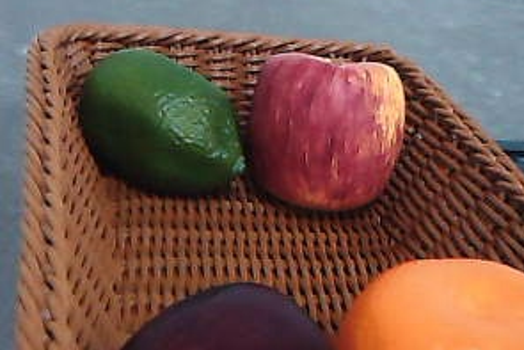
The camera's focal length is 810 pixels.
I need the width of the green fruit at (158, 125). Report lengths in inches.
I'd put it at 3.1in.
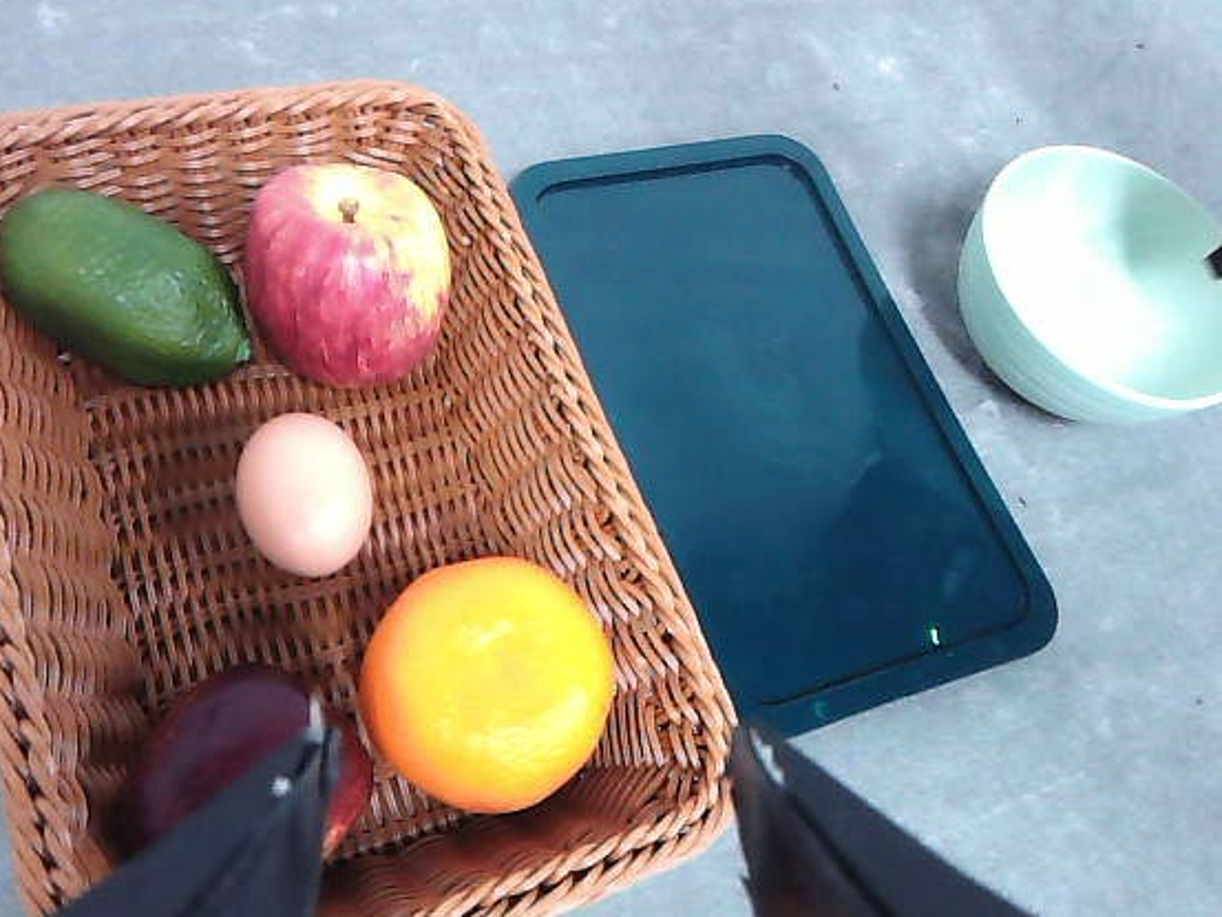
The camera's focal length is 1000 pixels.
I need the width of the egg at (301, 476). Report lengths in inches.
I'd put it at 1.7in.
